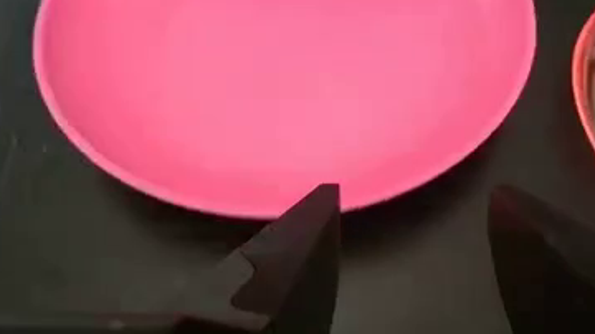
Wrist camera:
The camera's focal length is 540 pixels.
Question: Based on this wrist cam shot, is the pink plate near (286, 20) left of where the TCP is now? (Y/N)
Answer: Y

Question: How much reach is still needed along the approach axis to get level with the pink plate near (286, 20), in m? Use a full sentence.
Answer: In the gripper's forward direction, the gap from the tips to the pink plate near (286, 20) measures 0.139 metres.

